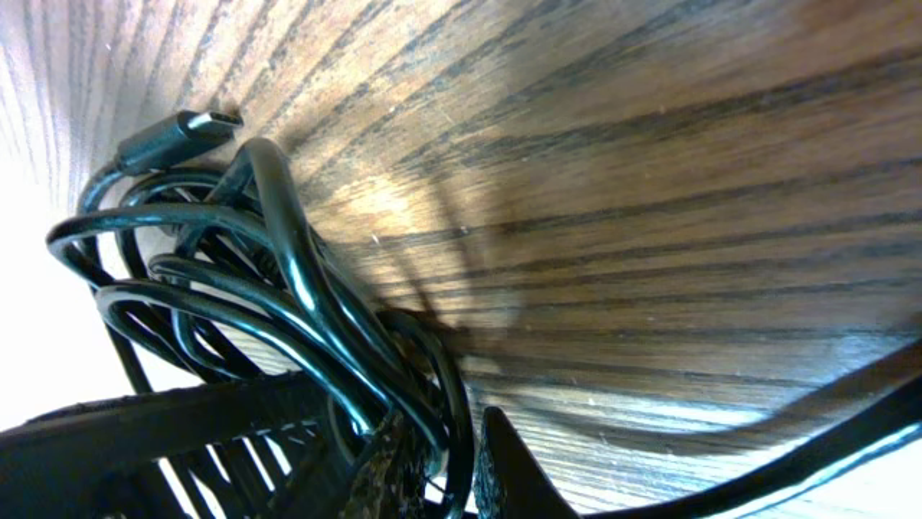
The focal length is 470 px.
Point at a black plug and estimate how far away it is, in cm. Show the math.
Position in the image: (190, 131)
Endpoints: (167, 118), (187, 159)
Size in the image = sqrt((187 - 167)^2 + (159 - 118)^2) = 46 px
Physical size ≈ 1.1 cm
Distance = focal length * physical size / size in the image = 470 * 1.1 / 46 = 11.2 cm
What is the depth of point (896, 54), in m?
0.04
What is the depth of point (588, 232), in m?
0.07
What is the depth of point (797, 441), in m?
0.07
